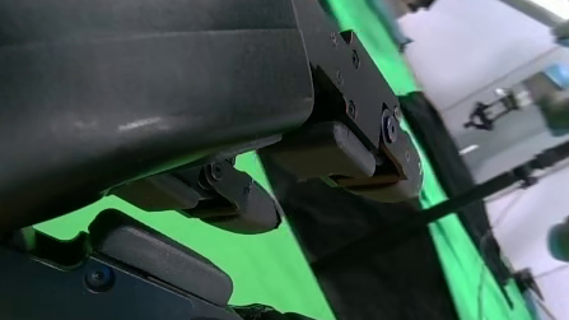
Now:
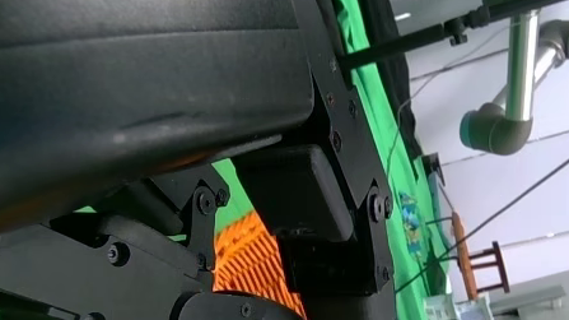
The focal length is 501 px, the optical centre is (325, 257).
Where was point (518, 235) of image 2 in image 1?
out of view
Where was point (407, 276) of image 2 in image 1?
out of view
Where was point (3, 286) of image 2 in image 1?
on the gripper
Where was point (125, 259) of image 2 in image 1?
on the gripper
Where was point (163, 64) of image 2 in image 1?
on the gripper
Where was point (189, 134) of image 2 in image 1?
on the gripper
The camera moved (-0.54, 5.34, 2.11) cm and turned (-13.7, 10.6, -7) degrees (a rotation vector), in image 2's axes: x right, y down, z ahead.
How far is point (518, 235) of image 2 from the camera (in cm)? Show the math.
Match in image 1: out of view, so can't triangulate
Depth by eye ≈ 202.1 cm
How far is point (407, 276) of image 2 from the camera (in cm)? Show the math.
Match in image 1: out of view, so can't triangulate
Depth by eye ≈ 90.5 cm
